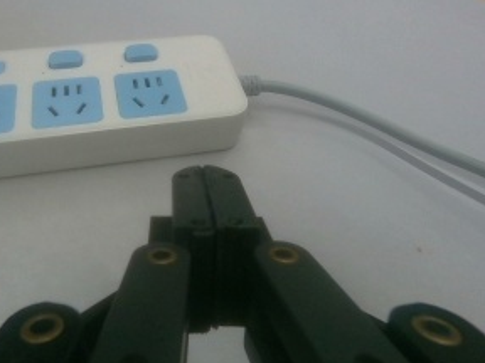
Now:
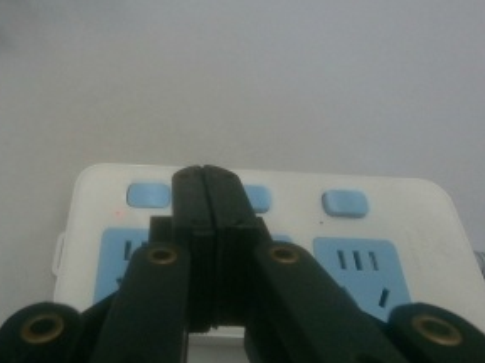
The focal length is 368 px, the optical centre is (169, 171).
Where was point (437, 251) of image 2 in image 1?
[206, 70]
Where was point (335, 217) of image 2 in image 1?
[132, 62]
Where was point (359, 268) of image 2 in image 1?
[148, 86]
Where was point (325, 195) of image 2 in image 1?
[125, 50]
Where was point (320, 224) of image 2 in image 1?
[121, 67]
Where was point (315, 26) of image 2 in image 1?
out of view
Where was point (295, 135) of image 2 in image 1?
[125, 39]
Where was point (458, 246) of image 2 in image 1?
[222, 66]
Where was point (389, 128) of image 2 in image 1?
[200, 26]
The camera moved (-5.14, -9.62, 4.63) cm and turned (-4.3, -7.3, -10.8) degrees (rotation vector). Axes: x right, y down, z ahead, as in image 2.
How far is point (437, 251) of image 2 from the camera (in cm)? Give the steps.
Same point in image 1: (206, 70)
Lens distortion: small
Corrected for the turn = (206, 70) rotated by (4.3, 7.3, 10.8) degrees = (278, 51)
Disparity in y = 51 − 251 = -200 px
Pixels from centre = 51 − 171 = -120 px
Depth = (focal length × move down − pixels from centre × move ahead) ÷ disparity = (368 × (-9.62) − (-120) × 4.63) ÷ (-200) = (-3540.16 − (-555.6)) ÷ (-200) = -2984.56 ÷ (-200) = 14.9 cm
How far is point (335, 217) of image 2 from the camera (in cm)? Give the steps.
Same point in image 1: (132, 62)
Lens distortion: small
Corrected for the turn = (132, 62) rotated by (4.3, 7.3, 10.8) degrees = (203, 31)
Disparity in y = 31 − 217 = -186 px
Pixels from centre = 31 − 171 = -140 px
Depth = (focal length × move down − pixels from centre × move ahead) ÷ disparity = (368 × (-9.62) − (-140) × 4.63) ÷ (-186) = (-3540.16 − (-648.2)) ÷ (-186) = -2891.96 ÷ (-186) = 15.5 cm
